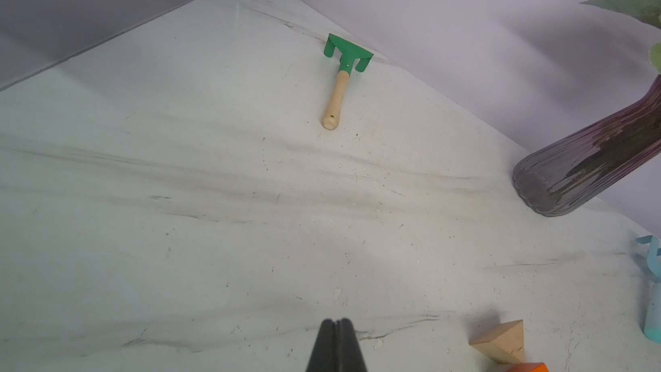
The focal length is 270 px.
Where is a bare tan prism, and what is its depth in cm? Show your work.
Position in the image: (502, 343)
Edge pixels: (471, 346), (524, 341)
Apparent size = sqrt((524 - 471)^2 + (346 - 341)^2) = 53 px
Real size: about 5.0 cm
Distance = focal length * real size / apparent size = 270 * 5.0 / 53 = 25.5 cm
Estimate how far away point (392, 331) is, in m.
0.258
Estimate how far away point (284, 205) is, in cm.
28.4
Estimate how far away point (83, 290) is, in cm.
19.3
